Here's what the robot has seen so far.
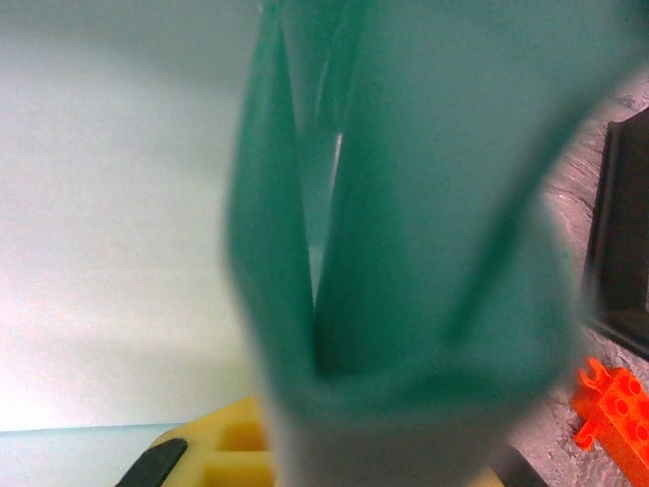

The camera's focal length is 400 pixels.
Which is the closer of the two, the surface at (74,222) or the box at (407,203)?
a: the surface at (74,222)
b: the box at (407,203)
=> a
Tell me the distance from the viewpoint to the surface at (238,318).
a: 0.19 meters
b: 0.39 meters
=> a
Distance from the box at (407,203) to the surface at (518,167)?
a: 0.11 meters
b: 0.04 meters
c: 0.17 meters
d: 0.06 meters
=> a
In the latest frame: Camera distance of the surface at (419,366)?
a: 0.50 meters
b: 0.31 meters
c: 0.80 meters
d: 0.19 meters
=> d
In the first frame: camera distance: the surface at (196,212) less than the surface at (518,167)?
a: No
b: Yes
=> b
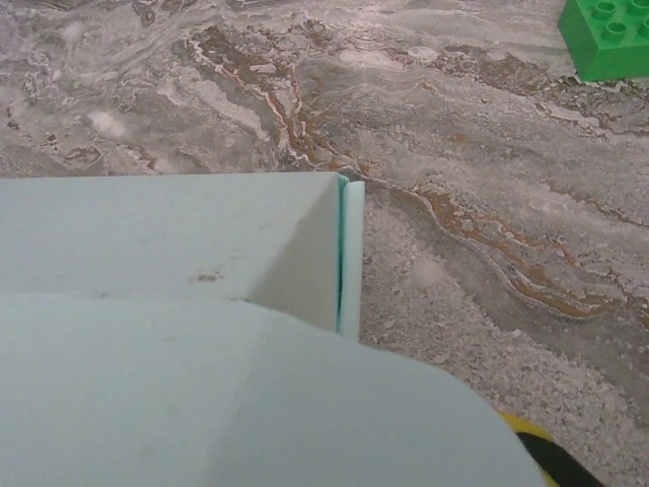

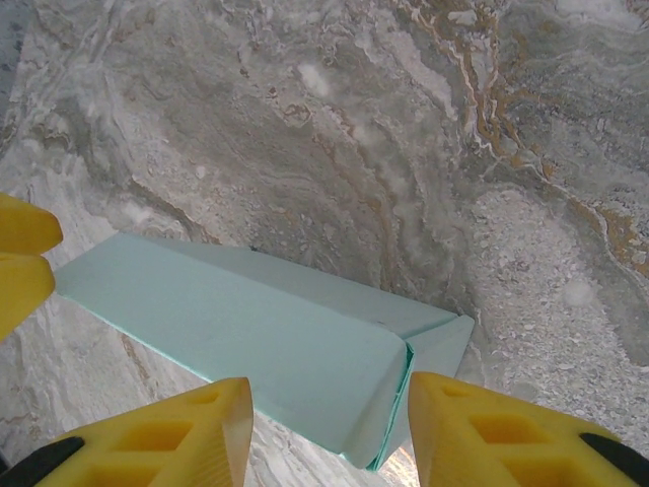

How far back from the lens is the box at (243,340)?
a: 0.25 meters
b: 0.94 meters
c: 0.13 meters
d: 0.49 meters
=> c
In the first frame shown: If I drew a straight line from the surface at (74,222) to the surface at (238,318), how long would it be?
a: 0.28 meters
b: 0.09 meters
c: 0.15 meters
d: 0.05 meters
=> b
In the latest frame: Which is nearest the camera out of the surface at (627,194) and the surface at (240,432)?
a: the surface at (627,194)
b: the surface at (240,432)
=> b
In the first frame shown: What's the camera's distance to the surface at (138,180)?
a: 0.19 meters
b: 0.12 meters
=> a
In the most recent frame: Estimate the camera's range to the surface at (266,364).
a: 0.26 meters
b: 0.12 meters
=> b
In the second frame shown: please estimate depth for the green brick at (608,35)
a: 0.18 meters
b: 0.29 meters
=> a
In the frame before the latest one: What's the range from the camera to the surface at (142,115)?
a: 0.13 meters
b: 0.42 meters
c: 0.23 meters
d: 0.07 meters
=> c
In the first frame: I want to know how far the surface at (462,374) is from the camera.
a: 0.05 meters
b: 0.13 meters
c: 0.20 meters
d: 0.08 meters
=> c
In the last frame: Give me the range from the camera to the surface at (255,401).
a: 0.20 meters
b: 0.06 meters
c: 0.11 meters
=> c
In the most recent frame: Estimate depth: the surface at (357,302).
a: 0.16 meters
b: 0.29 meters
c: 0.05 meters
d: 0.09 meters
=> a
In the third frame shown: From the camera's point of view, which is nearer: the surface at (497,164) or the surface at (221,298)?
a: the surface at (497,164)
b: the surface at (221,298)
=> b
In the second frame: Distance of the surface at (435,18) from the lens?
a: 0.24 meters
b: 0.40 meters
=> a
